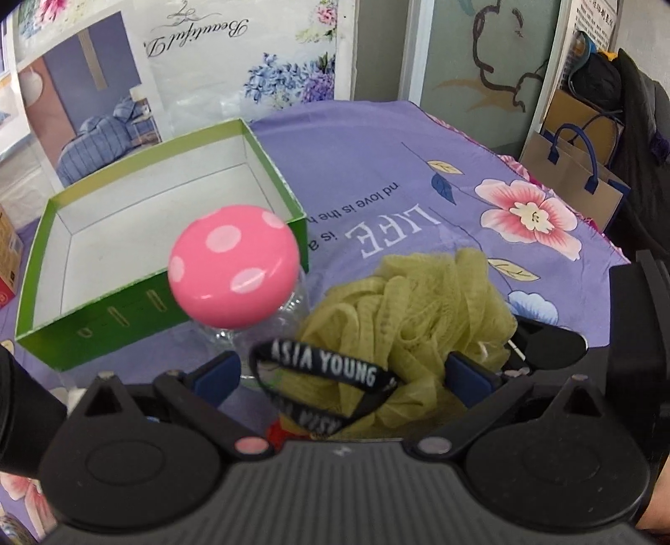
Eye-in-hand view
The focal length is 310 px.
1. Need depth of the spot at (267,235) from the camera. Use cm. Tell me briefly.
Along the camera's viewing axis, the spot at (267,235) is 13.5 centimetres out.
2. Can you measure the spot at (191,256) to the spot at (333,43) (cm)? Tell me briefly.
The Euclidean distance from the spot at (191,256) to the spot at (333,43) measures 46.5 centimetres.
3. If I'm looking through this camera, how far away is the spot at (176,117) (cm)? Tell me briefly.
In camera coordinates, the spot at (176,117) has a depth of 35.0 centimetres.
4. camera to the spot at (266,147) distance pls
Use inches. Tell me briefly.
The spot at (266,147) appears at a camera distance of 15.5 inches.
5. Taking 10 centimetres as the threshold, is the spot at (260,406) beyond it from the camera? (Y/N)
Y.
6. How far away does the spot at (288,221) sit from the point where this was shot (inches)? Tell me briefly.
The distance between the lens and the spot at (288,221) is 8.6 inches.
